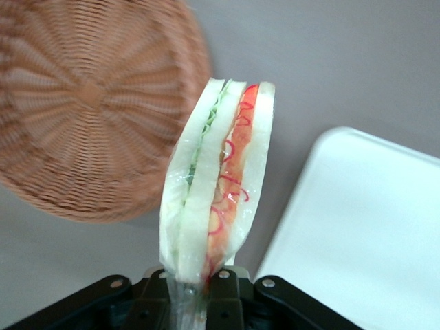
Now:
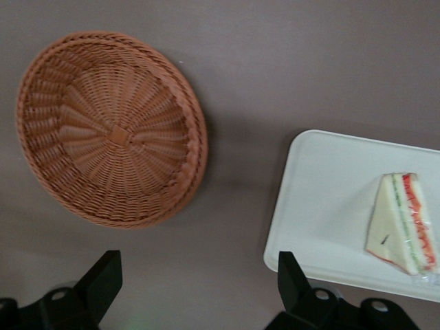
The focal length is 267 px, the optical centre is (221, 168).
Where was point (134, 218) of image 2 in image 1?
[92, 208]
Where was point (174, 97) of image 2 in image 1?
[172, 52]
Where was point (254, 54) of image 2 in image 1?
[291, 13]
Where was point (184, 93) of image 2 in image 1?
[190, 42]
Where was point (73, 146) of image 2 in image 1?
[26, 98]
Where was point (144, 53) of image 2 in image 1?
out of view
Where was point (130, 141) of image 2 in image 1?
[105, 103]
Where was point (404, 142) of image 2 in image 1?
out of view
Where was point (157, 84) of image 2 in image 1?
[154, 30]
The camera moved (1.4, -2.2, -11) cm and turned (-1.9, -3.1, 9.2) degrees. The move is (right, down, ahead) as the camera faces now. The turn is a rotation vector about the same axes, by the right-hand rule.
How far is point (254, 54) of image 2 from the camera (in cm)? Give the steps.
In image 1: (291, 13)
Lens distortion: small
Without the rotation = (291, 13) rotated by (1.9, 3.1, -9.2) degrees = (281, -12)
Parallax in y = -12 − 54 = -66 px
Pixels from centre = -12 − 168 = -180 px
Depth = (focal length × move down − pixels from centre × move ahead) / parallax = (267 × (-2.2) − (-180) × (-11)) / (-66) = (-587.4 − 1980) / (-66) = -2567.4 / (-66) = 38.9 cm
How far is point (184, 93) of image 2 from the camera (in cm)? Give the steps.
In image 1: (190, 42)
Lens distortion: small
Without the rotation = (190, 42) rotated by (1.9, 3.1, -9.2) degrees = (184, 37)
Parallax in y = 37 − 93 = -56 px
Pixels from centre = 37 − 168 = -131 px
Depth = (focal length × move down − pixels from centre × move ahead) / parallax = (267 × (-2.2) − (-131) × (-11)) / (-56) = (-587.4 − 1441) / (-56) = -2028.4 / (-56) = 36.2 cm
